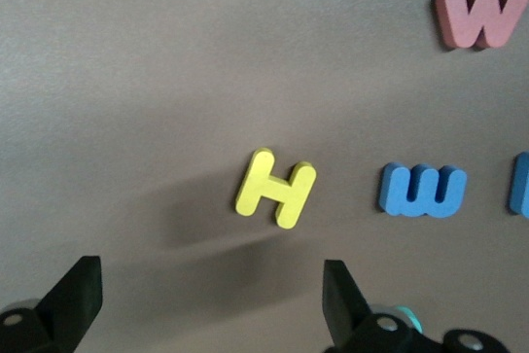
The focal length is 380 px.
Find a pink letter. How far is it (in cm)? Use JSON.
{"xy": [487, 24], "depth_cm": 15.8}
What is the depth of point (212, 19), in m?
0.159
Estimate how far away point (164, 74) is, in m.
0.164
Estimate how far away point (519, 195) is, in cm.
18.0
